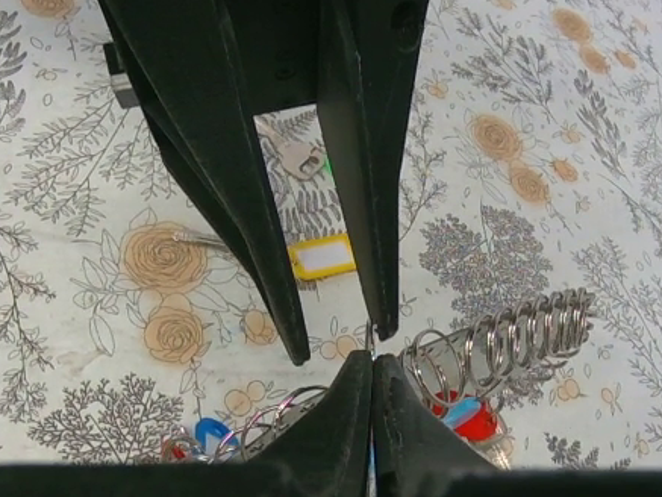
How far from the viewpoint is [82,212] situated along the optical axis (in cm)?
29.2

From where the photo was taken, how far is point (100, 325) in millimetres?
266

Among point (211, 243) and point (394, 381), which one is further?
point (211, 243)

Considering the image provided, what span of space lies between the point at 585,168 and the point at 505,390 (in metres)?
0.20

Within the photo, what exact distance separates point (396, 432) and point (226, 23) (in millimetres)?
84

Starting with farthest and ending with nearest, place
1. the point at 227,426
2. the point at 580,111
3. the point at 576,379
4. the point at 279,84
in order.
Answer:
the point at 580,111 > the point at 576,379 > the point at 227,426 > the point at 279,84

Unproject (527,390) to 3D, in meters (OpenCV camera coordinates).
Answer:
(0.107, 0.077, 0.309)

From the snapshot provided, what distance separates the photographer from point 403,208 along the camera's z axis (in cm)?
35.0

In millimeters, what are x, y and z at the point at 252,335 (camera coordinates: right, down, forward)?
(-37, 42, 283)

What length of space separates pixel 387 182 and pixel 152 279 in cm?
17.3

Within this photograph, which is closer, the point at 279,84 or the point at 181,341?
the point at 279,84

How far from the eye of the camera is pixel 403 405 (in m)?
0.10

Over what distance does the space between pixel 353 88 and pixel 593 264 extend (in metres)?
0.29

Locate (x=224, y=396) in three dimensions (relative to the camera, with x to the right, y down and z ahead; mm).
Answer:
(-47, 66, 264)

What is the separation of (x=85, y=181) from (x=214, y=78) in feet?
0.66

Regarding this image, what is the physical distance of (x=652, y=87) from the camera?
0.50 meters

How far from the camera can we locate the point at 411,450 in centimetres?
8.2

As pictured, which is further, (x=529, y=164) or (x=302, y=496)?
(x=529, y=164)

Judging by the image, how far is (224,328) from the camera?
0.923ft

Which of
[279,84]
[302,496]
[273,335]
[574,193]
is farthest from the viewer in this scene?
[574,193]

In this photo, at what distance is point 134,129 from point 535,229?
0.24 meters

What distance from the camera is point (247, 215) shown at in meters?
0.14

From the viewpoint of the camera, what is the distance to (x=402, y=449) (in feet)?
0.27
